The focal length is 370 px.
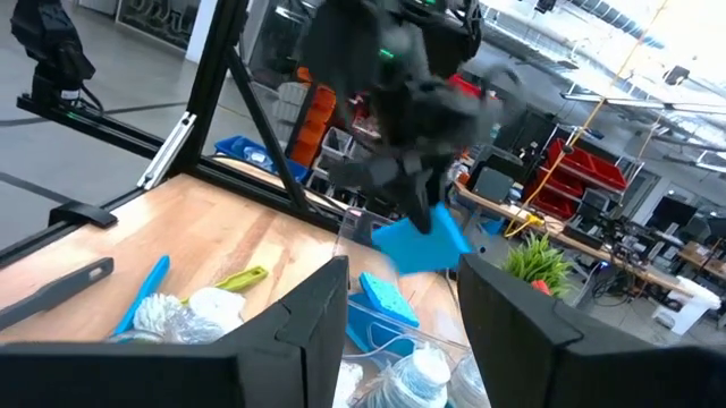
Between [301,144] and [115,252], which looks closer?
[115,252]

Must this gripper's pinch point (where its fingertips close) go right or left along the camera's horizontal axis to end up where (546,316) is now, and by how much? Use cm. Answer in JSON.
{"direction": "right", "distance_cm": 2.3}

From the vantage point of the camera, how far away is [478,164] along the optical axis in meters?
2.272

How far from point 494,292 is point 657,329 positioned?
15.101ft

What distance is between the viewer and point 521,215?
2.184 meters

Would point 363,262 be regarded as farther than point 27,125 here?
No

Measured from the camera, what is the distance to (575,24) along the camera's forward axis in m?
3.942

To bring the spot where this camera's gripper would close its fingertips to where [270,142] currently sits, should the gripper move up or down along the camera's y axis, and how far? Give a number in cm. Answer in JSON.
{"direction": "up", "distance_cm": 13.1}

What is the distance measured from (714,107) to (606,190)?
1360mm

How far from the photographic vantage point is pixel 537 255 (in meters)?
0.610

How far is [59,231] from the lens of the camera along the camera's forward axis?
390 mm

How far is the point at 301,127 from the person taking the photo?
8.177 ft

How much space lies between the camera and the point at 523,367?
0.069 meters

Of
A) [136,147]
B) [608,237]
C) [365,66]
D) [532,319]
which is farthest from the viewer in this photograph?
[608,237]

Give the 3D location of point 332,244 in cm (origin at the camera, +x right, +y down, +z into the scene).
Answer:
(-5.6, 6.8, 64.4)

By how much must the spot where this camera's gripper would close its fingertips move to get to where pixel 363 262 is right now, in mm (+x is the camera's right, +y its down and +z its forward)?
(-12, 79, 524)

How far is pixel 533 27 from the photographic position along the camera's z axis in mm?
4059

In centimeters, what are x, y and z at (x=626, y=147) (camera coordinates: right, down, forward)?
(341.1, -75.6, 468.9)

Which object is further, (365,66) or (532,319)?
(365,66)

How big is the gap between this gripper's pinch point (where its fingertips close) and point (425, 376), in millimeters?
99

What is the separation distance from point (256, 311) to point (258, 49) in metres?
4.779

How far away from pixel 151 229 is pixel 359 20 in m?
0.376

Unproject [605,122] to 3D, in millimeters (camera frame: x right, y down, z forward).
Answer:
(3136, -1082, 4703)

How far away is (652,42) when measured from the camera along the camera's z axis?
12.273ft

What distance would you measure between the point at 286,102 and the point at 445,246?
2.324 meters

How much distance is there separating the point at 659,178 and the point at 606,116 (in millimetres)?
1006

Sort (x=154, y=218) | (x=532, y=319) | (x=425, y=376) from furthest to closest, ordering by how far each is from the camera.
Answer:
1. (x=154, y=218)
2. (x=425, y=376)
3. (x=532, y=319)
